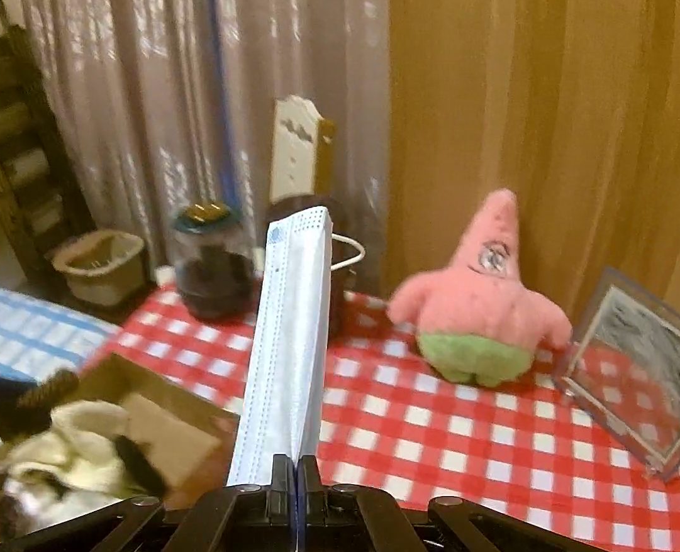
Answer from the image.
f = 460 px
depth to the point at (x=296, y=2) (inches): 51
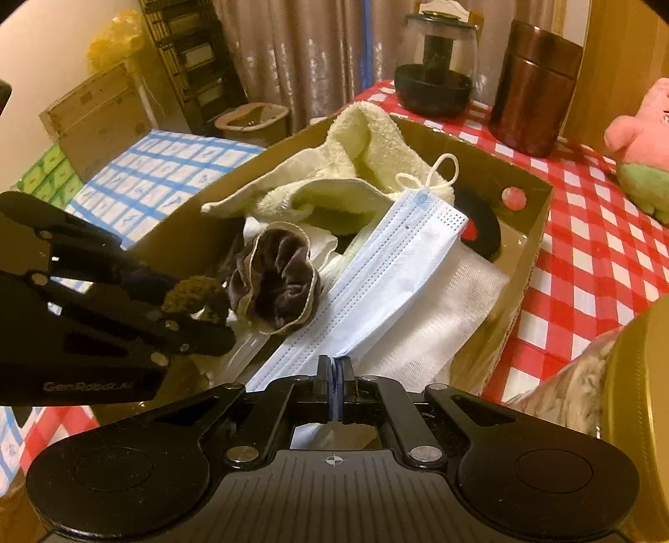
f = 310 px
depth to the point at (x=399, y=353) (inches): 6
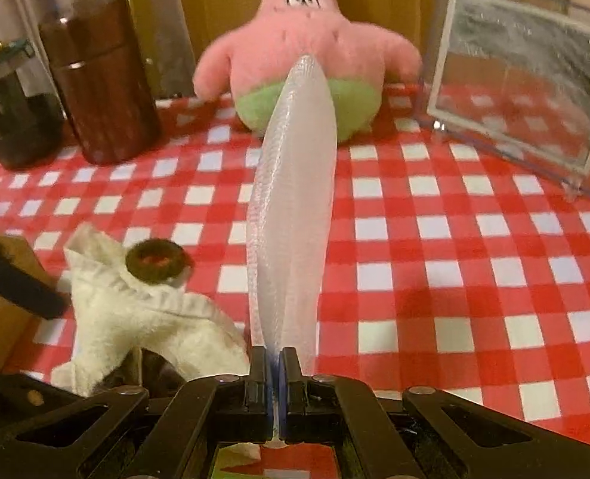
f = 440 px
depth to the point at (x=8, y=244) (inches): 13
